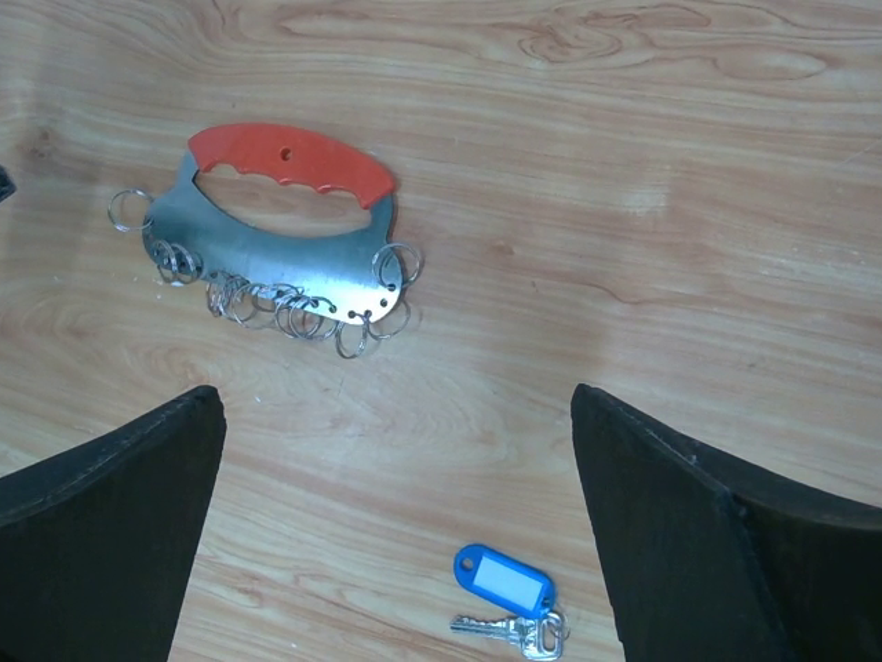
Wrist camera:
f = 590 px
(1) For this image, determine the depth of the blue tag. Measure in mm.
Solution: ~278 mm
(2) What lateral offset separates the blue tag from the gripper's fingertips? Measure in mm.
Solution: Right 52 mm
